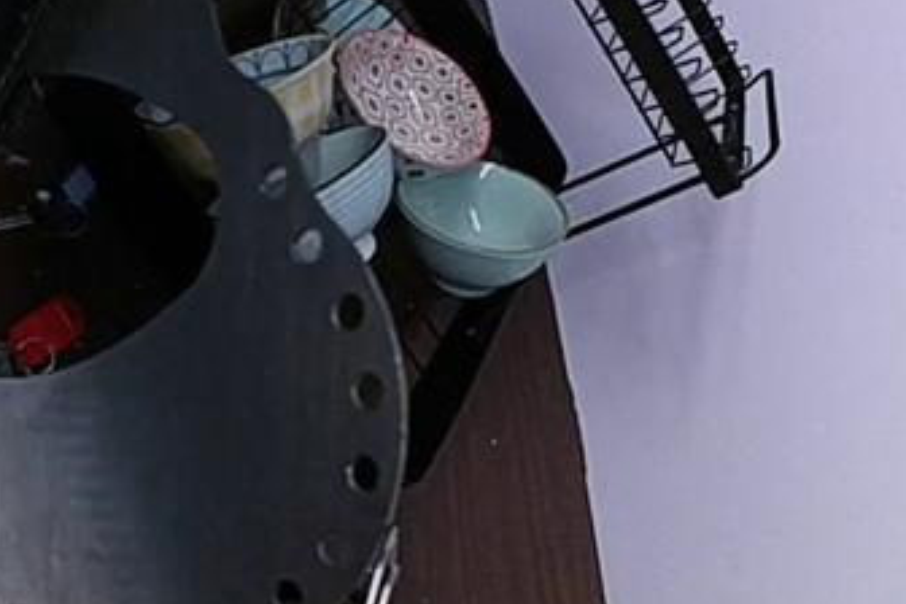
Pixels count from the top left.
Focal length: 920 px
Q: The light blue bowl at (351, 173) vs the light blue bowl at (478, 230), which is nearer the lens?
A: light blue bowl at (351, 173)
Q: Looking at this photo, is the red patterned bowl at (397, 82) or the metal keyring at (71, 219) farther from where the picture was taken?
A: red patterned bowl
